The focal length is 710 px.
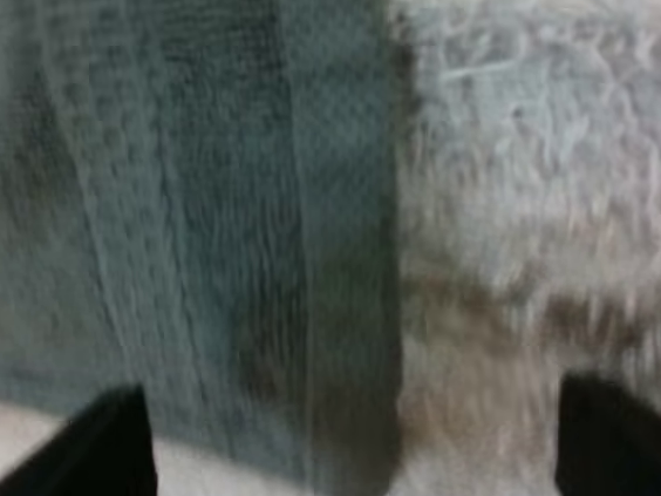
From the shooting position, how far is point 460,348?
0.137m

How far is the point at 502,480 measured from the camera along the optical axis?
0.461 ft

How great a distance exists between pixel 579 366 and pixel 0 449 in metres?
0.200

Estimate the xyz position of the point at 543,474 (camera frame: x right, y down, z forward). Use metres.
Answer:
(0.040, 0.043, 0.135)

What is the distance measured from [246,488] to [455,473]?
6.1 centimetres

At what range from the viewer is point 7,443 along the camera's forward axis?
0.237m

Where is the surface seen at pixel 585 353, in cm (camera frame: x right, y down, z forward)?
(4.3, 1.8, 12.2)

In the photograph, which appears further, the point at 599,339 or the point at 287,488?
the point at 287,488

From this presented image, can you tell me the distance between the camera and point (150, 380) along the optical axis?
7.19 inches

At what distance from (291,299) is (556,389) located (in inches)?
2.19

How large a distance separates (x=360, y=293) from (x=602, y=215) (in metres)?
0.049

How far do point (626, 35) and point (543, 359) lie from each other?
55 millimetres

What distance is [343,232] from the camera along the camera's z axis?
139mm

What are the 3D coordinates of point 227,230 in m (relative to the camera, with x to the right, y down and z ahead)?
(-0.022, -0.004, 0.155)

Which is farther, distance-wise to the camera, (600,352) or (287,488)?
(287,488)

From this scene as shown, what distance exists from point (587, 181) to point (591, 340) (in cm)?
2.7

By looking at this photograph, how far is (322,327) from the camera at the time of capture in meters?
0.150

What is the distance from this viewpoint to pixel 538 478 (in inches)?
5.36

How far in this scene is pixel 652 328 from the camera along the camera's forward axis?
4.52 inches

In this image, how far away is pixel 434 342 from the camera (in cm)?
14.0
